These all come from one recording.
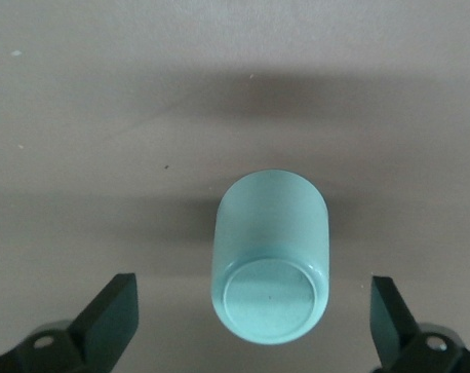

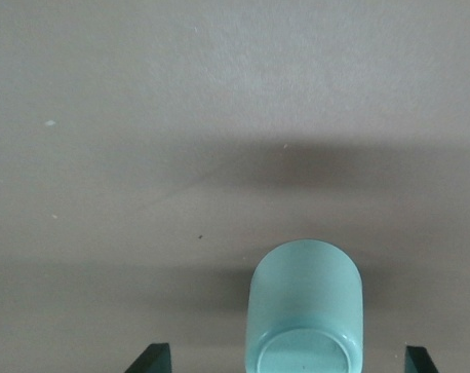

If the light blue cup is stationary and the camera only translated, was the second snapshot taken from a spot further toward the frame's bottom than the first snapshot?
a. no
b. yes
a.
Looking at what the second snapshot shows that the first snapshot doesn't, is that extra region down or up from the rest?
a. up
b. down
a.
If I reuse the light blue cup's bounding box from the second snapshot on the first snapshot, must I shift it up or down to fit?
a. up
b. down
a.
